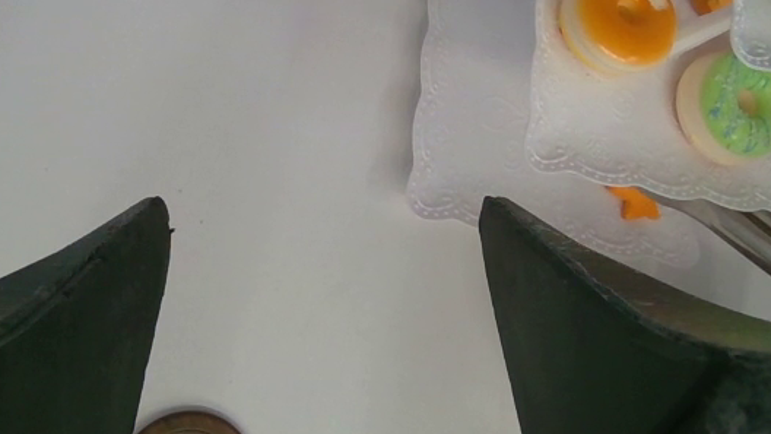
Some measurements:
The approach depth from the fingertips to the orange doughnut at x=618, y=13 is about 19.5 cm.
Measured sideways from the fingers, the position of the orange doughnut at x=618, y=13 is 16.3 cm to the right.
